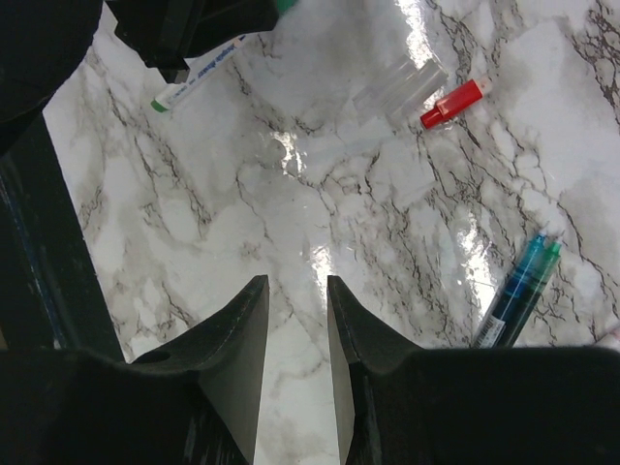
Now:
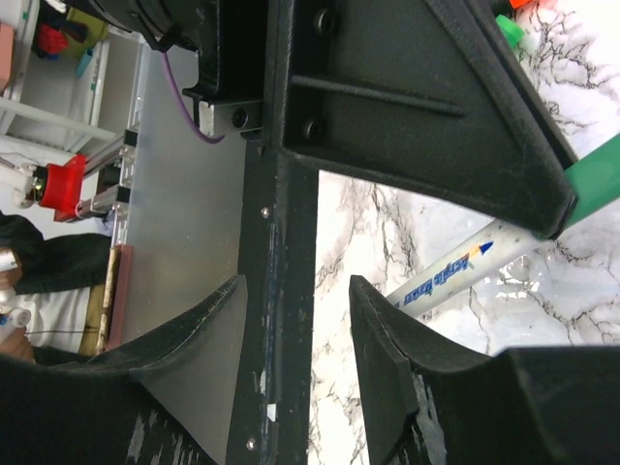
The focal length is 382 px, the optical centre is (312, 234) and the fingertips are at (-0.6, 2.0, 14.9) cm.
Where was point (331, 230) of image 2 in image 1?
[78, 160]
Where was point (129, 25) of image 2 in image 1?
out of view
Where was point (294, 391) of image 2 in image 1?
[99, 344]
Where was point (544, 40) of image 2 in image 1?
out of view
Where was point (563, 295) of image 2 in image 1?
[310, 165]
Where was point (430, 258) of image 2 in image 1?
[193, 162]
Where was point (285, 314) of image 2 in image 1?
[57, 271]
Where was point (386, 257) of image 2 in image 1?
[149, 174]
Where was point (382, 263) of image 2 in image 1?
[147, 181]
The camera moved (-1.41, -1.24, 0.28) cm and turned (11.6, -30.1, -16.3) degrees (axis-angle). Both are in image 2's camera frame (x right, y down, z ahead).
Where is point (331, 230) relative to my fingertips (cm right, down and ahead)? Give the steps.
In image 1: (78, 160)
Lens distortion: small, but the parallax is too slight for a reliable depth
Estimated depth ~ 35.2 cm
Right of the camera = (x - centre x) * depth / focal length = (331 - 312) * 35.2 / 382 = 1.8 cm
Down from the camera = (y - centre y) * depth / focal length = (230 - 234) * 35.2 / 382 = -0.4 cm
Offset = (right, down, depth) - fingertips = (1.8, -0.4, 35.2) - (-0.6, 2.0, 14.9) = (2.4, -2.4, 20.3) cm
Is that point where the fingertips would close? no
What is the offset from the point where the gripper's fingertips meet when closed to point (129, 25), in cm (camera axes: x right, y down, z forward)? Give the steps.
In image 1: out of view, so can't triangulate
Estimated depth ~ 15.7 cm
Right of the camera ~ -7.7 cm
Down from the camera ~ -8.7 cm
Offset = (right, down, depth) - fingertips = (-7.7, -8.7, 15.7) - (-0.6, 2.0, 14.9) = (-7.1, -10.7, 0.8) cm
Is that point where the fingertips would close? no
